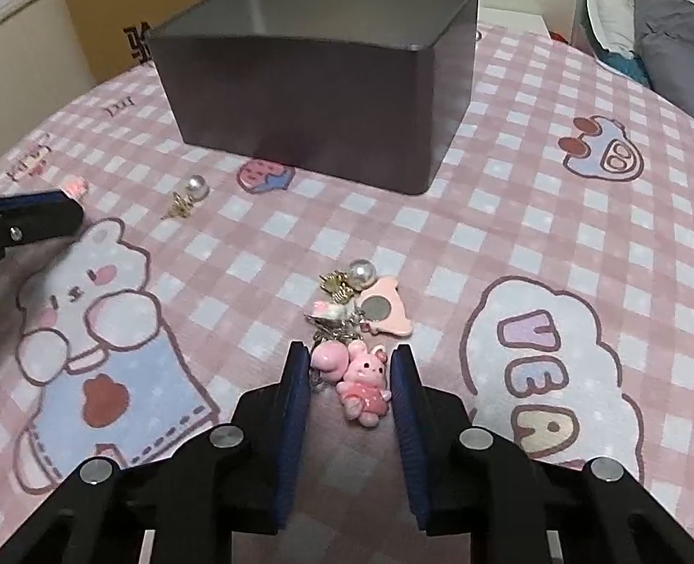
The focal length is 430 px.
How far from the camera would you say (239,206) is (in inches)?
7.28

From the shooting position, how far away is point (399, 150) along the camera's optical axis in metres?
0.16

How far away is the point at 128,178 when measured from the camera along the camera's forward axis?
8.12 inches

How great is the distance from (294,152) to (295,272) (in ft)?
0.20

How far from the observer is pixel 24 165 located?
232mm

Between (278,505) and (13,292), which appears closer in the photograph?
(278,505)

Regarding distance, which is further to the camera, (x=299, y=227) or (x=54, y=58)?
(x=54, y=58)

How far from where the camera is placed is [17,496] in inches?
4.25

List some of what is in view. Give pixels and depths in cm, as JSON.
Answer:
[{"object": "open grey tin box", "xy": [306, 107], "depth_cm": 16.6}, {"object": "pearl earring", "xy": [197, 188], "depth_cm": 19.3}, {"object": "pink bunny charm", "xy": [367, 385], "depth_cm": 12.9}]

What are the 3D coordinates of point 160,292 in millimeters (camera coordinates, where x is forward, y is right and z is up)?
(160, -73, -5)

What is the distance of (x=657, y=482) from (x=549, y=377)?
0.05 metres

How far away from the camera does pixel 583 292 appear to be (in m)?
0.14

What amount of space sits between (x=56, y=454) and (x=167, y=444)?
0.05 m

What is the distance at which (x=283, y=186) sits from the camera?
0.19 metres

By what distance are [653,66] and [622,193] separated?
86.3 centimetres

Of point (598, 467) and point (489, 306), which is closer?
point (598, 467)

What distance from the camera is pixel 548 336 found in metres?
0.14

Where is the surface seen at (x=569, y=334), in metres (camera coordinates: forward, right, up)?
(0.135, 0.076, -0.019)
